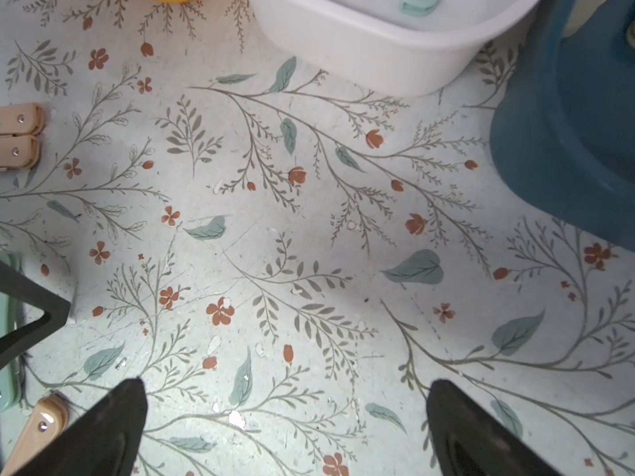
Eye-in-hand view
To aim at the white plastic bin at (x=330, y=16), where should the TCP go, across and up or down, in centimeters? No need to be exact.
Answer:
right by 2; up by 11
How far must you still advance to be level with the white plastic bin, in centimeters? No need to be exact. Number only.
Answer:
10
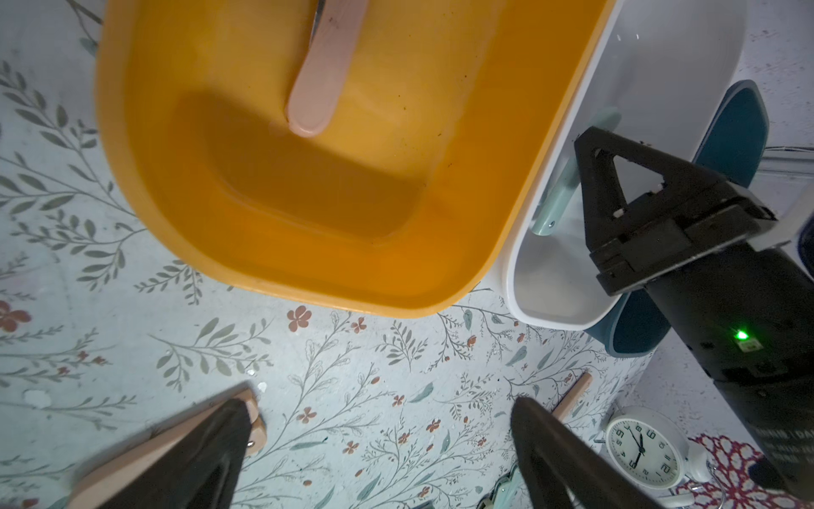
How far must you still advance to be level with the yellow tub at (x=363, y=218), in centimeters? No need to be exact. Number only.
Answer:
11
